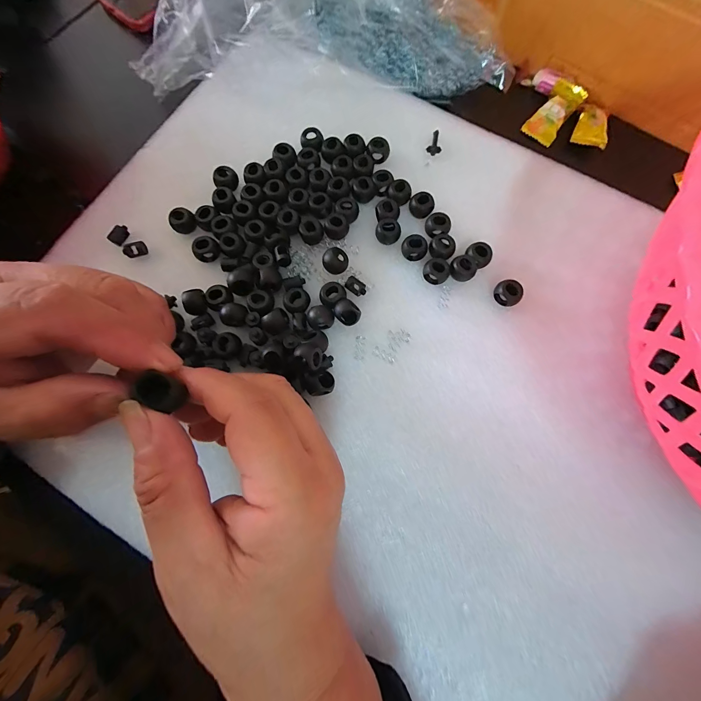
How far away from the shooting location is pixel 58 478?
19.5cm

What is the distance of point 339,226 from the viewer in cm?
22.3

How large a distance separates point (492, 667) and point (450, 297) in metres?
0.21

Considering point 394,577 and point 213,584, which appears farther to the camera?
point 394,577

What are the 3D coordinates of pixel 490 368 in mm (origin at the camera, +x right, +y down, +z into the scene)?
(93, 12, 209)

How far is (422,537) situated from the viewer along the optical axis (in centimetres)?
18.7

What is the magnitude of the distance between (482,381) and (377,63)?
27.8 centimetres

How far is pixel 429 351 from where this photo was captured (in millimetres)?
211

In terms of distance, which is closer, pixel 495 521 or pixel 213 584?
pixel 213 584

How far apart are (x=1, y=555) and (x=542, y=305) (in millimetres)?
405

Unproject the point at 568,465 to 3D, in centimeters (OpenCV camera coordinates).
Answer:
(13.3, 7.0, 19.3)

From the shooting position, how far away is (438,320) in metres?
0.22

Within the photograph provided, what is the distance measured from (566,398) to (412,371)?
10.0 centimetres

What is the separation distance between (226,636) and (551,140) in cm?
37.1

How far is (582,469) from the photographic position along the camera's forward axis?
192 mm

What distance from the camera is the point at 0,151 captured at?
228 mm

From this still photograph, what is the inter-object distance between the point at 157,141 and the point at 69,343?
0.24 metres

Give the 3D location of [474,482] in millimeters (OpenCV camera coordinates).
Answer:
(75, 81, 193)

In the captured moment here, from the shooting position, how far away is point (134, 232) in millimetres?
231

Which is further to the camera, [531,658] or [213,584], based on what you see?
[531,658]

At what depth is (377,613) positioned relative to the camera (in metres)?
0.18
